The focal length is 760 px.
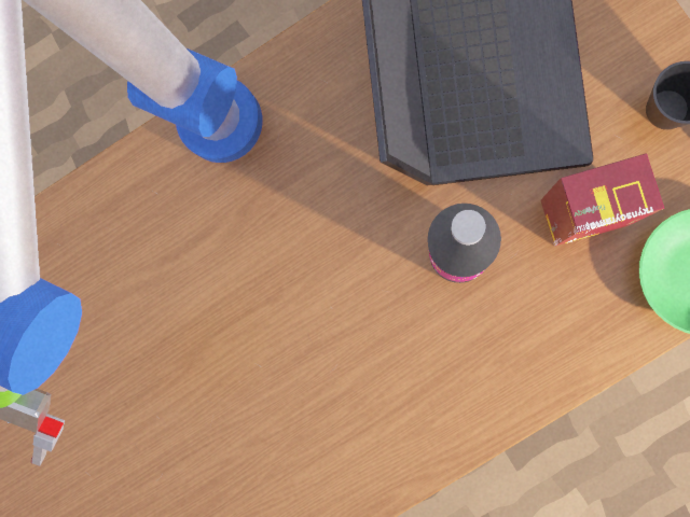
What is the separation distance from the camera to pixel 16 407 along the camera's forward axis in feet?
2.269

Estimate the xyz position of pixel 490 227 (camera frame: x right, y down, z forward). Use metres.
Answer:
(0.146, -0.031, 0.768)

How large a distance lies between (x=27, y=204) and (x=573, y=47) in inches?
27.90

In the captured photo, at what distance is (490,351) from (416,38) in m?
0.416

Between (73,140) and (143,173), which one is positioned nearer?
(143,173)

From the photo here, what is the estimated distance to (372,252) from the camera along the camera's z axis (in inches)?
39.15

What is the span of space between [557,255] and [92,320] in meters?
0.620

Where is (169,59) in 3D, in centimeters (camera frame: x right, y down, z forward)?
(-17.0, -19.3, 74.1)

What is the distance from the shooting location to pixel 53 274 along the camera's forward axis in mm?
1045

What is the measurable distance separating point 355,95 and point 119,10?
1.436 ft

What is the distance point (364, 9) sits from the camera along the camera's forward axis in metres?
0.821

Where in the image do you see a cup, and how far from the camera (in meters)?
(671, 97), 0.960 meters

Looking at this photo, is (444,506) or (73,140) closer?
(444,506)

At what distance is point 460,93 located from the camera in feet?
3.225

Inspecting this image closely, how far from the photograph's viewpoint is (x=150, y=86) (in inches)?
30.03

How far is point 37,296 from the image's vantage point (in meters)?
0.558

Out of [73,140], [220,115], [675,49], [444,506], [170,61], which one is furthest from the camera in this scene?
[73,140]

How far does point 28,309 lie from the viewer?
548 millimetres

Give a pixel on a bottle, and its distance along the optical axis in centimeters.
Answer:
[463,246], 71.8 centimeters

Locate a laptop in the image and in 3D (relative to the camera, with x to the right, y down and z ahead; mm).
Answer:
[477, 87], at (169, -219, 981)

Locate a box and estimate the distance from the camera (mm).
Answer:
(602, 199), 806 mm
